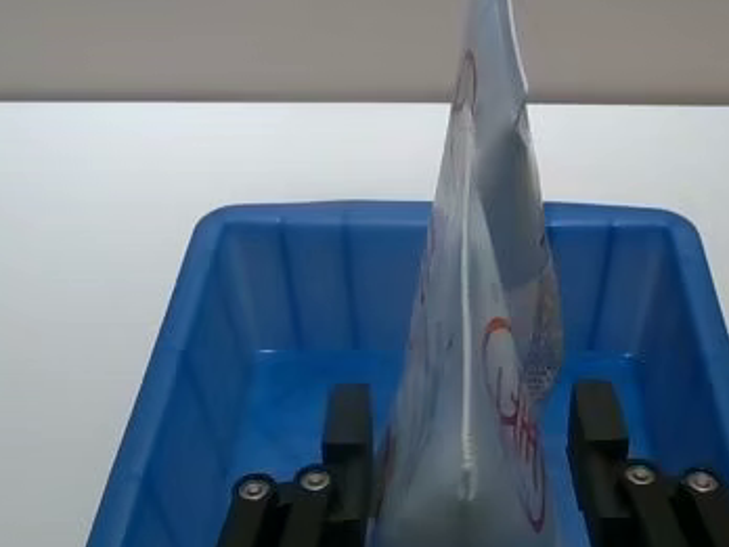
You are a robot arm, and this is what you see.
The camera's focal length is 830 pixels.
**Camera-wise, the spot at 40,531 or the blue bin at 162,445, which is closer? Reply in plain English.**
In this photo, of the spot at 40,531 and the blue bin at 162,445, the one closer to the camera is the blue bin at 162,445.

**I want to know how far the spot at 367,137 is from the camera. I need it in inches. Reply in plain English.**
In camera coordinates, the spot at 367,137 has a depth of 18.0 in.

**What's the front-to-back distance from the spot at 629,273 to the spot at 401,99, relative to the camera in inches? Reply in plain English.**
Subtracting the depth of the spot at 629,273 from that of the spot at 401,99 gives 6.1 in.

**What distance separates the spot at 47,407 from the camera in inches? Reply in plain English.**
The distance between the lens and the spot at 47,407 is 13.6 in.

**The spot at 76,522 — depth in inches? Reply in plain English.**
Measured from the camera, the spot at 76,522 is 12.2 in away.

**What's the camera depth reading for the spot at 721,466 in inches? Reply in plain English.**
The spot at 721,466 is at a depth of 9.3 in.

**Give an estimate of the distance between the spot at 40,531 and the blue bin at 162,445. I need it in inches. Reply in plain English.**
The real-world distance between the spot at 40,531 and the blue bin at 162,445 is approximately 3.1 in.

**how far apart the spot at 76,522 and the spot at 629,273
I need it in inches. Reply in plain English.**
The distance of the spot at 76,522 from the spot at 629,273 is about 9.2 in.

